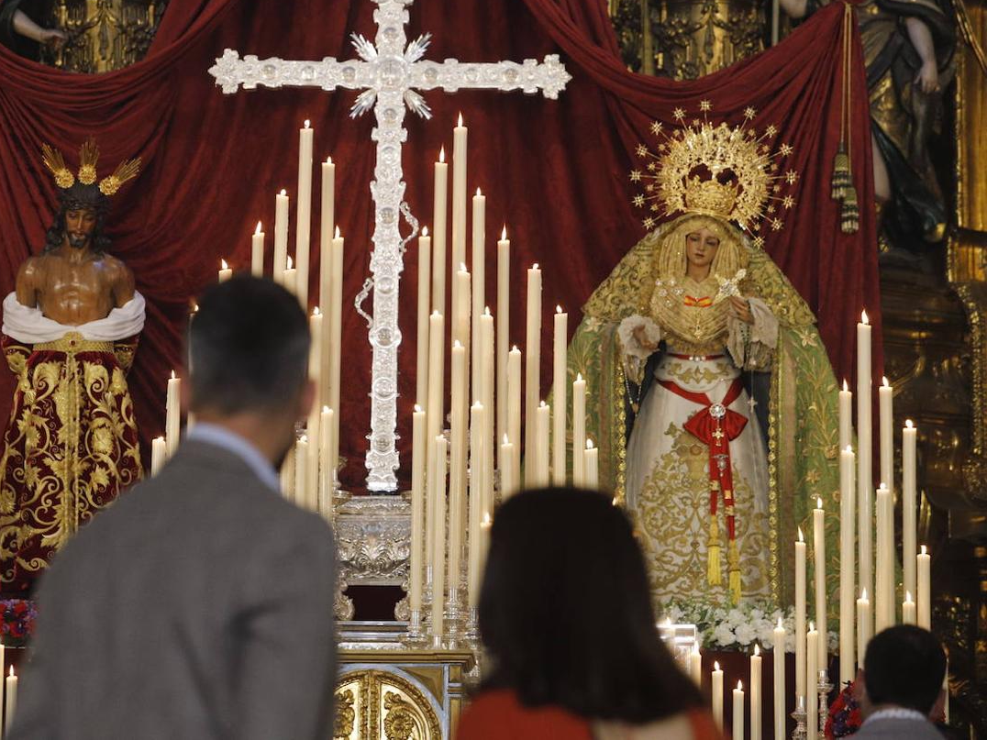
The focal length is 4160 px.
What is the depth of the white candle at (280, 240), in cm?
1421.9
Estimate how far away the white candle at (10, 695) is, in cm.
1307.0
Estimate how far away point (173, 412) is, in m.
12.992
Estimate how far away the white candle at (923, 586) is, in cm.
1240.6
